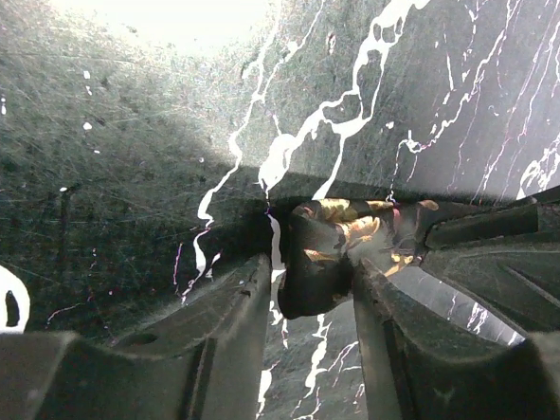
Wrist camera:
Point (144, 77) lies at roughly 110mm from the camera.
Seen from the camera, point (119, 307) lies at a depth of 133mm.
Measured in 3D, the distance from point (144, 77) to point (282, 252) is 83mm.
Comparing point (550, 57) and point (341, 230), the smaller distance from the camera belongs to point (341, 230).
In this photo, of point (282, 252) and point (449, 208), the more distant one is point (449, 208).
